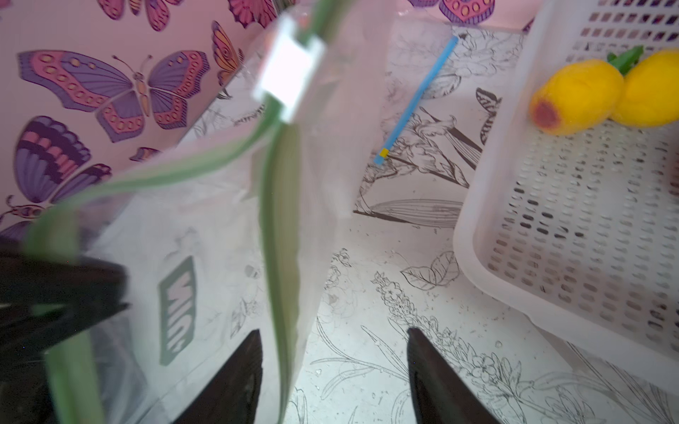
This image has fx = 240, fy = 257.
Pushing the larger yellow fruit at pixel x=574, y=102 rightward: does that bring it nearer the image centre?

no

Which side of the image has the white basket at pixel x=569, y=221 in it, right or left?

right

